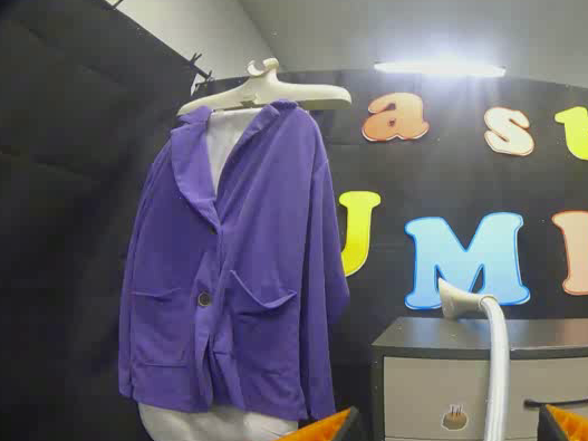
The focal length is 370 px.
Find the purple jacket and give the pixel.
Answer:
(233,277)

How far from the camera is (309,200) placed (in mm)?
585

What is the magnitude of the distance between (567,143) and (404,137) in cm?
55.9

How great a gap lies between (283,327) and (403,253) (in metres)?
0.61

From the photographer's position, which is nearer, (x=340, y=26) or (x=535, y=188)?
(x=535, y=188)

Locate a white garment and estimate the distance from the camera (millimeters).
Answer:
(217, 430), 469 millimeters

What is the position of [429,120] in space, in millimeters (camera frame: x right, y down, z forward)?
(439, -411, 1173)

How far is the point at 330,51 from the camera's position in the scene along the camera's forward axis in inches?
122.65

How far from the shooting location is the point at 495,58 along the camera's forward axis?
8.336 ft

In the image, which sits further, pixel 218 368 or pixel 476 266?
pixel 476 266

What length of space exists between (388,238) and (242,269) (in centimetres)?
62.7

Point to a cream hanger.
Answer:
(269, 89)

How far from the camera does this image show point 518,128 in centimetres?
103.0

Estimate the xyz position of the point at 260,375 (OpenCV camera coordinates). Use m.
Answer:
(-0.066, 0.245, 0.487)

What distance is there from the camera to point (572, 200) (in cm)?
85.9

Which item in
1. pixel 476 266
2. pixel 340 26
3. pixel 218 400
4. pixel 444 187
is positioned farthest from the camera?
pixel 340 26

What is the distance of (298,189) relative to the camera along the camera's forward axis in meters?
0.58

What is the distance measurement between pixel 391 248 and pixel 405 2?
2.40m

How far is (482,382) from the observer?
0.38 meters

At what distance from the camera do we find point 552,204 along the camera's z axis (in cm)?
88.1
